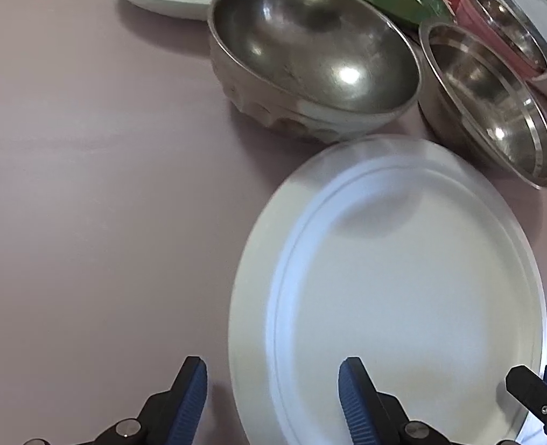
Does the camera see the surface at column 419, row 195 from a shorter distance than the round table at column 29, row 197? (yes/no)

no

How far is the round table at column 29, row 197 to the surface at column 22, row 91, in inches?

approx 3.4 inches

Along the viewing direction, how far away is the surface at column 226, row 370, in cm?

Around 14.2 centimetres.

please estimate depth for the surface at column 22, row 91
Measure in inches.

Estimated at 6.4 inches.

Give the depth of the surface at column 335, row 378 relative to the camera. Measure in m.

Close to 0.147 metres.

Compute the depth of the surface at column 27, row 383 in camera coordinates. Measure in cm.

Somewhere near 11.4 centimetres.

